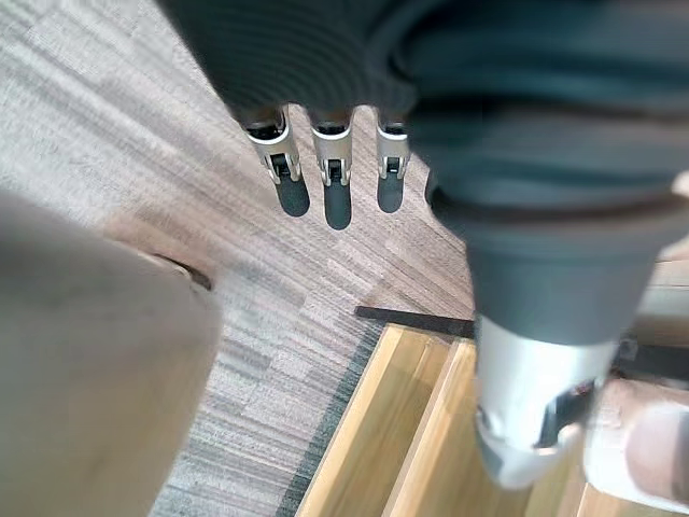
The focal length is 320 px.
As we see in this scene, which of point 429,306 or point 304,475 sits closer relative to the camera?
point 304,475

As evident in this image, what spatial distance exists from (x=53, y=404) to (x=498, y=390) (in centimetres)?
13.1

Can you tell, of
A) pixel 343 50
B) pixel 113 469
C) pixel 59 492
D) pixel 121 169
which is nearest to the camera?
pixel 343 50

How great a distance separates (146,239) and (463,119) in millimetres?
551

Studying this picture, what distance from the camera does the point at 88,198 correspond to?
46.3 cm

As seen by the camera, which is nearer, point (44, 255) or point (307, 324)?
point (44, 255)

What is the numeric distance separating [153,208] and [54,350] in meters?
0.46

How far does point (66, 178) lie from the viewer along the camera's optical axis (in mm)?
452

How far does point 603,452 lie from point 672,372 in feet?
0.23

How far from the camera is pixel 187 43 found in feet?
0.23

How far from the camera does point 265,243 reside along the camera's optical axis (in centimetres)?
57.1

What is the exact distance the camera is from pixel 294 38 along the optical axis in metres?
0.06

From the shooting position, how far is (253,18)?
60 millimetres

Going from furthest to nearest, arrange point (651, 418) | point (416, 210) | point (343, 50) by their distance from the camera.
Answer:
1. point (416, 210)
2. point (651, 418)
3. point (343, 50)

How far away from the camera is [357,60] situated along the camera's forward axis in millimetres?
63

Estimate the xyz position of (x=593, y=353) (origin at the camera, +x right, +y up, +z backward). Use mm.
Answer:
(46, -17, -63)

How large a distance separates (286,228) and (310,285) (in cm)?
11.4

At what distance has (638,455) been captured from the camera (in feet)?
0.68

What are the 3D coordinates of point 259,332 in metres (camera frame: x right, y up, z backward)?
(-0.165, -0.112, -0.566)

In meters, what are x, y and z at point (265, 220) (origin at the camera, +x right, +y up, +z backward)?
(-0.157, 0.083, -0.571)

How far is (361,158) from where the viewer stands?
663mm

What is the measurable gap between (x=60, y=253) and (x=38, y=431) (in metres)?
0.06

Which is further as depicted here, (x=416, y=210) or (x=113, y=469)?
(x=416, y=210)
